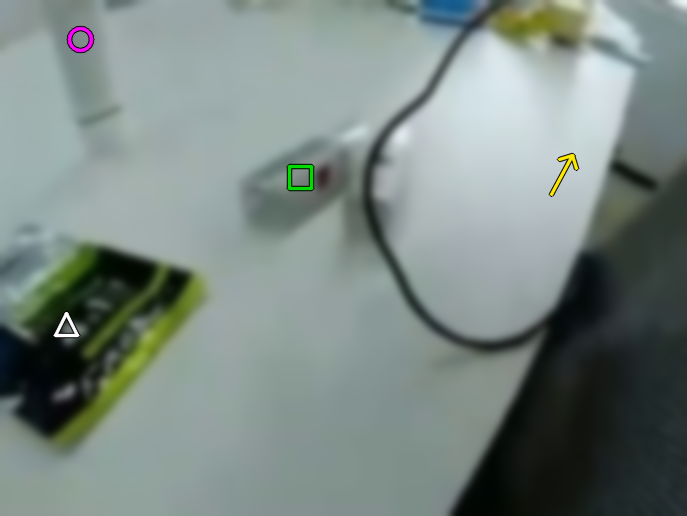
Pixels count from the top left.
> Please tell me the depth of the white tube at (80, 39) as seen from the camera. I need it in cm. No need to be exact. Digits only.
34
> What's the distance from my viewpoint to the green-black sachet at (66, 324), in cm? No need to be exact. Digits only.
23
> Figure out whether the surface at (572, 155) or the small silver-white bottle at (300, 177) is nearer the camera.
small silver-white bottle at (300, 177)
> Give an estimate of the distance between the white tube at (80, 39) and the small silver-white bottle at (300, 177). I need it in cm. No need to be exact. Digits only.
22
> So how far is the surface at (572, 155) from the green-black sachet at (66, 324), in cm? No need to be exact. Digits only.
44
